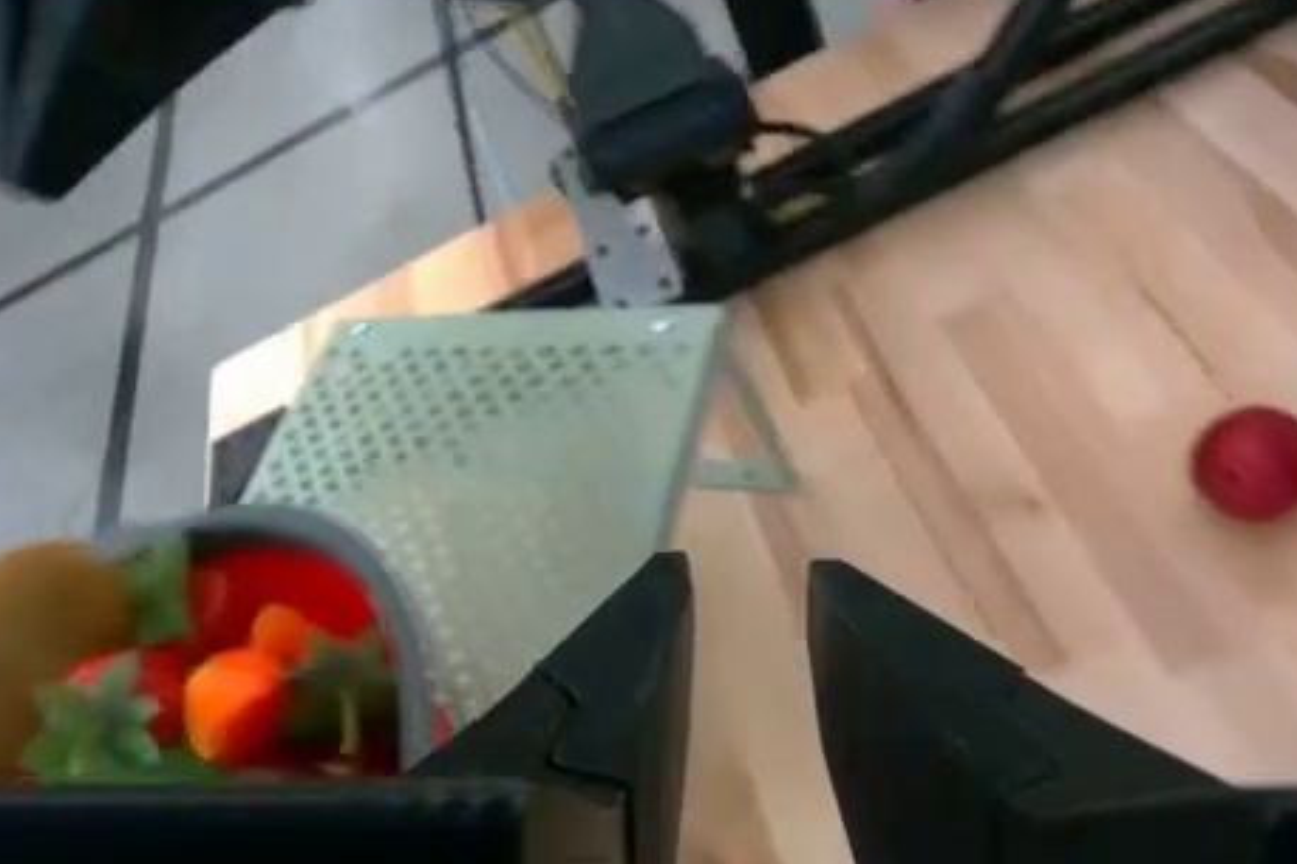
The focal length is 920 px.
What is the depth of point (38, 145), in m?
0.20
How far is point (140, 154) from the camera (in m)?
3.10
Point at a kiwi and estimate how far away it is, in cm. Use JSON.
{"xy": [38, 610], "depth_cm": 26.1}
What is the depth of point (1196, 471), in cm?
37.8
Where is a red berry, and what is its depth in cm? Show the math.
Pixel: (1258, 465)
Endpoints: (1257, 406), (1257, 519)
Span in pixels = 519 − 406 = 113 px
Physical span ≈ 4.5 cm
Depth = focal length × physical span / span in pixels = 920 × 4.5 / 113 = 36.6 cm
